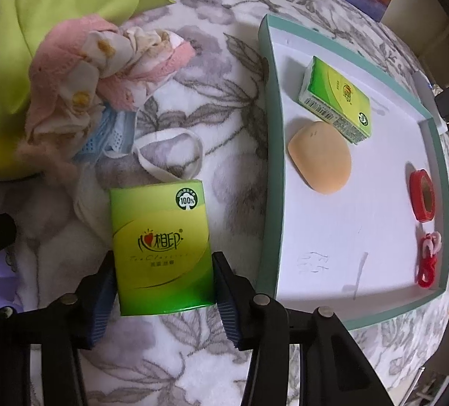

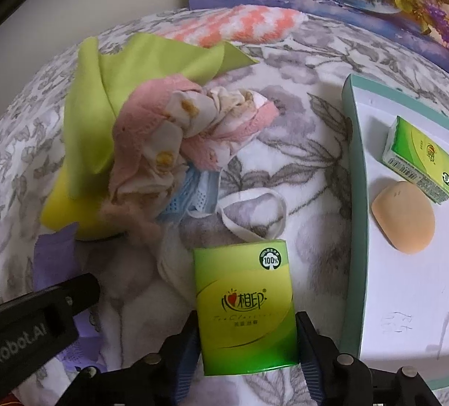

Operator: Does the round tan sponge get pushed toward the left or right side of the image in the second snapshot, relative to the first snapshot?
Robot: Right
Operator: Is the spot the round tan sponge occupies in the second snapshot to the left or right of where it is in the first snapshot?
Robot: Right
